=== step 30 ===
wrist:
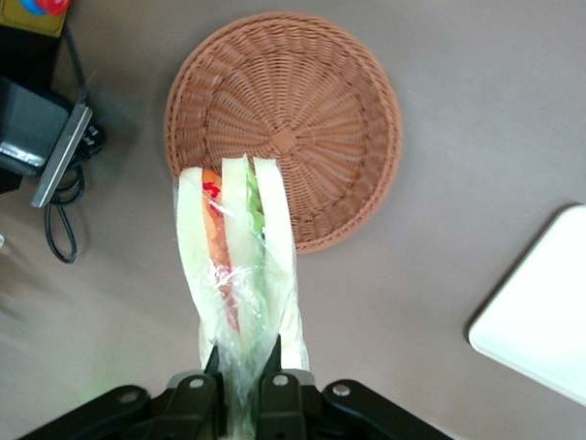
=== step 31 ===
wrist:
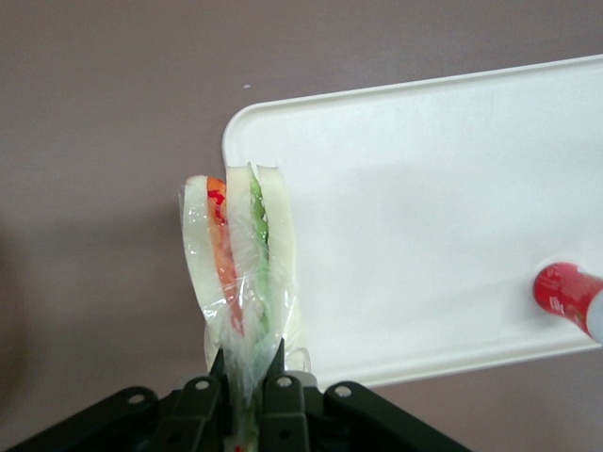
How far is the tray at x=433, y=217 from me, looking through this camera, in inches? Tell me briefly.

Roughly 13.0 inches.

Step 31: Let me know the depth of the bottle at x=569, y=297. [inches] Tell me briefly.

Estimated at 12.4 inches.

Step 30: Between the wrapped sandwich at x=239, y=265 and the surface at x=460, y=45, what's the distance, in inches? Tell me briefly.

Roughly 18.2 inches.

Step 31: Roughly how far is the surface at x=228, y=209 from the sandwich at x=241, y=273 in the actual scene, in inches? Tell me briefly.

Around 1.1 inches.

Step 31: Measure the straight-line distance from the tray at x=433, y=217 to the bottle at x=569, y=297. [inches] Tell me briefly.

roughly 5.2 inches

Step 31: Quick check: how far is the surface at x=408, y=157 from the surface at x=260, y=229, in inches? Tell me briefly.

That's roughly 8.4 inches.

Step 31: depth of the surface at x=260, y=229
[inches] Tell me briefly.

The depth is 5.8 inches.

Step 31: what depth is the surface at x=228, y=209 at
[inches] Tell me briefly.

Roughly 5.9 inches from the viewpoint.

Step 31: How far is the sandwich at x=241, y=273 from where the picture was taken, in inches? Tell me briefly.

It's roughly 5.4 inches from the lens.

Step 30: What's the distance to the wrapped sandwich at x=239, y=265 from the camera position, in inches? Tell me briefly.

The camera is 5.3 inches from the wrapped sandwich at x=239, y=265.

